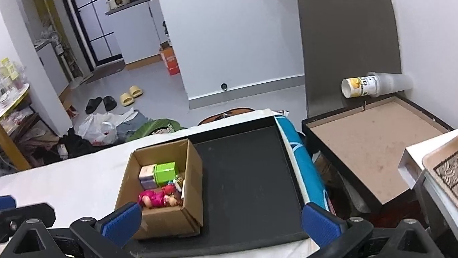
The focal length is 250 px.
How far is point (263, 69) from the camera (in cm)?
167.3
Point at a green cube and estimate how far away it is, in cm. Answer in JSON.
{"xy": [166, 173], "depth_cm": 58.5}
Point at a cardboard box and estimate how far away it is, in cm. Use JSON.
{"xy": [183, 219], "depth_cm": 44.3}
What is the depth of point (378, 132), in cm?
62.1
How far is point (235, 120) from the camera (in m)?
0.765
